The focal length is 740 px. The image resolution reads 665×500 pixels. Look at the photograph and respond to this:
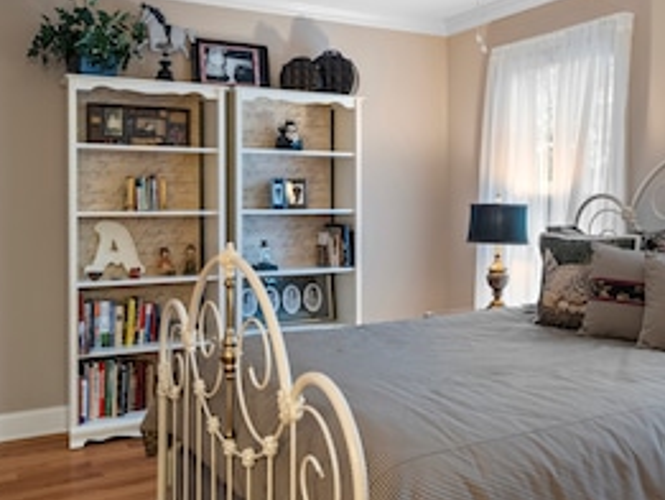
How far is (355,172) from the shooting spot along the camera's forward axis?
4.88 m

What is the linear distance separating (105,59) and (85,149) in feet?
1.69

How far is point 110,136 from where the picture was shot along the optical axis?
4.40 m

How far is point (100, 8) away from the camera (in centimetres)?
435

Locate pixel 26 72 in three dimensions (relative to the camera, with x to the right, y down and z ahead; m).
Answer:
(-1.68, -0.99, 4.21)

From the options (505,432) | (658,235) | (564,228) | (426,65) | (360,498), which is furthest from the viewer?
(426,65)

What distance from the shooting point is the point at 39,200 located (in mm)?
4285

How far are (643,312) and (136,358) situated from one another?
9.54 ft

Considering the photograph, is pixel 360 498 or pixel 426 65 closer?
pixel 360 498

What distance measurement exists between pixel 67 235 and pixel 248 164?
1.19 meters

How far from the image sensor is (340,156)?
16.1ft

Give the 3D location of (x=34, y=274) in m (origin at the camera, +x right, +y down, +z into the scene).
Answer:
(-1.64, 0.12, 4.30)

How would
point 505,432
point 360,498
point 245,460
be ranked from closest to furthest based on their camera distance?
point 360,498 < point 505,432 < point 245,460

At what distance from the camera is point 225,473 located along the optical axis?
2.38 metres

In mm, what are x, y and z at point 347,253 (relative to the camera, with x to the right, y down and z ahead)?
(116, 13, 4971)

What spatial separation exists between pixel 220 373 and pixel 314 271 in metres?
2.41

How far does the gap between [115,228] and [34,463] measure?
4.34 ft

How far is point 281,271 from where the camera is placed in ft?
15.4

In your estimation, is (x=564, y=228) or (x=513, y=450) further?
(x=564, y=228)

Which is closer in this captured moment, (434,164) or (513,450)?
(513,450)

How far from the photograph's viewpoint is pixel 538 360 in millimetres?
2530

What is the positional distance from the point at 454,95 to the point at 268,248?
1.81 metres

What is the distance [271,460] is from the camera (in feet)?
6.35
